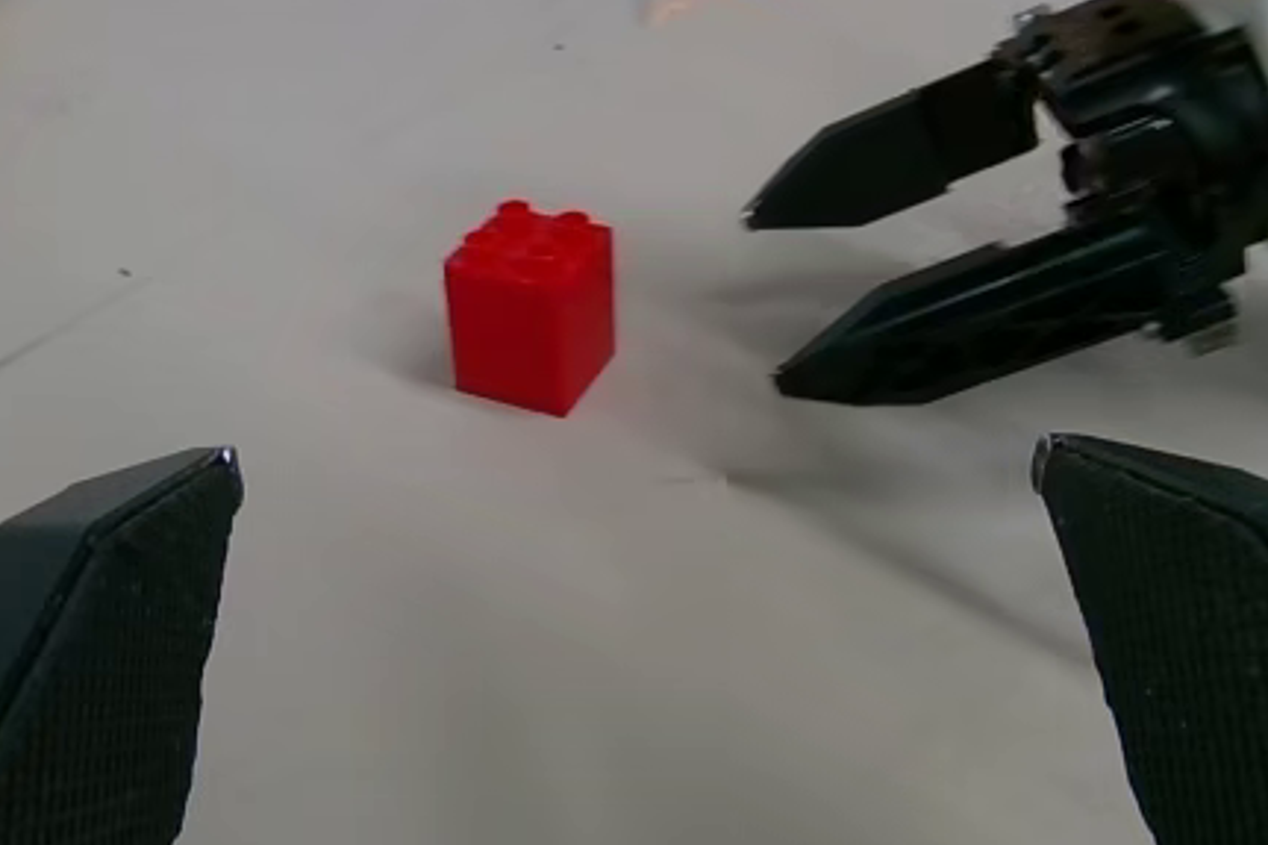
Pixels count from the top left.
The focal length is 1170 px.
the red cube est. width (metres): 0.040
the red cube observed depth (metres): 0.260
